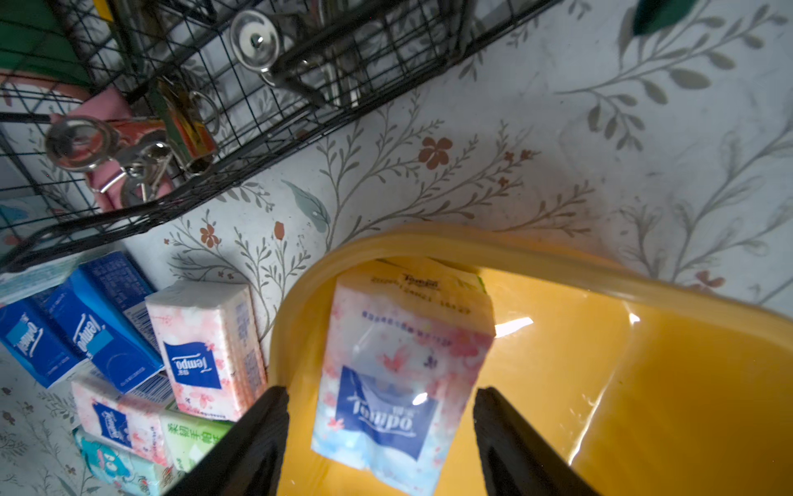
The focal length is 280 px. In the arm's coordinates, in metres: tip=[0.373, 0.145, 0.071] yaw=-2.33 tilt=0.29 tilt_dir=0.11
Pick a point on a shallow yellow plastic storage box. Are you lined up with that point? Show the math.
Shallow yellow plastic storage box: pixel (645, 370)
Spot straight below the gripper: (386, 401)
Error right in the image ≈ 0.111 m
Error up in the image ≈ -0.012 m, after correcting for the viewing angle (in raw pixels, the point is above the landing spot)
Image right, in the arm's axes = (cos(yaw), sin(yaw)) = (cos(-2.33), sin(-2.33)) = (-0.688, -0.725)
Image up, in the arm's axes = (-sin(yaw), cos(yaw)) = (0.725, -0.688)
Move = error right · image right + error up · image up = 0.111 · (-0.688, -0.725) + (-0.012) · (0.725, -0.688) = (-0.085, -0.072) m
Target = tip + move = (0.373, 0.145) + (-0.085, -0.072) = (0.288, 0.073) m
Distance to move = √((-0.085)² + (-0.072)²) = 0.111 m
Lined up (within 0.02 m)? 0.111 ≥ 0.02, so no
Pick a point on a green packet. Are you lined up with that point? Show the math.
Green packet: pixel (194, 435)
Spot straight below the gripper: (386, 401)
Error right in the image ≈ -0.134 m
Error up in the image ≈ -0.088 m
Image right, in the arm's axes = (cos(yaw), sin(yaw)) = (cos(-2.33), sin(-2.33)) = (-0.688, -0.725)
Image up, in the arm's axes = (-sin(yaw), cos(yaw)) = (0.725, -0.688)
Move = error right · image right + error up · image up = -0.134 · (-0.688, -0.725) + (-0.088) · (0.725, -0.688) = (0.028, 0.158) m
Target = tip + move = (0.373, 0.145) + (0.028, 0.158) = (0.401, 0.303) m
Distance to move = √(0.028² + 0.158²) = 0.160 m
Lined up (within 0.02 m)? 0.160 ≥ 0.02, so no
